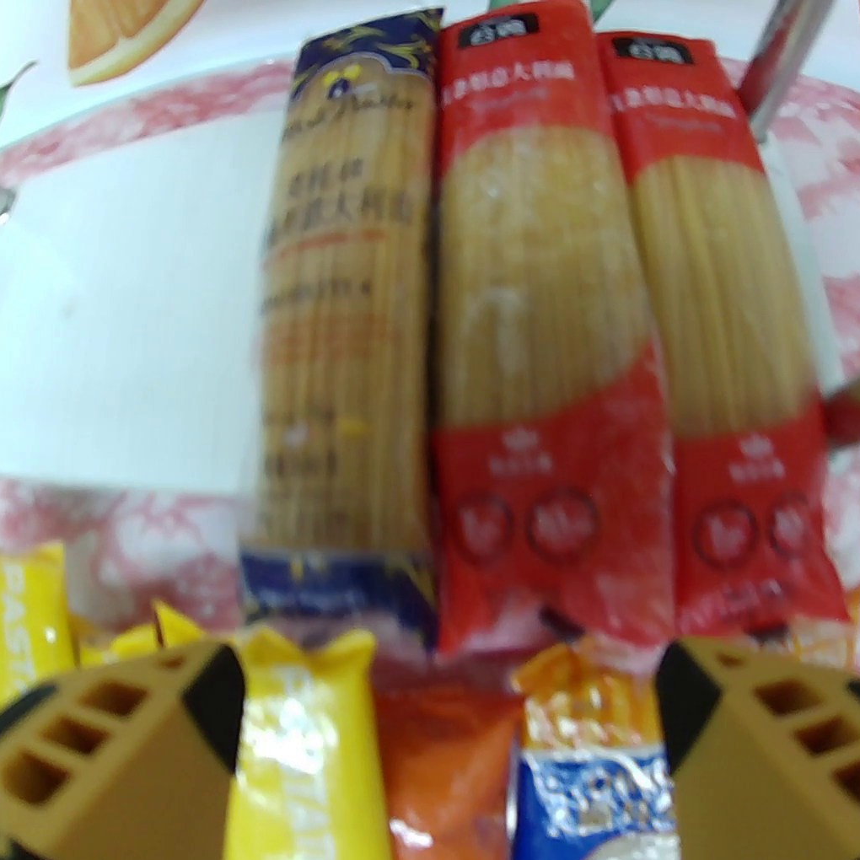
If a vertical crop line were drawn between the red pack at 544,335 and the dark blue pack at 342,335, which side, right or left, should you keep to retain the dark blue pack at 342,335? left
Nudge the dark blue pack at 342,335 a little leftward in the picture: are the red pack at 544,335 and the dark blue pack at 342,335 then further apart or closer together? further apart
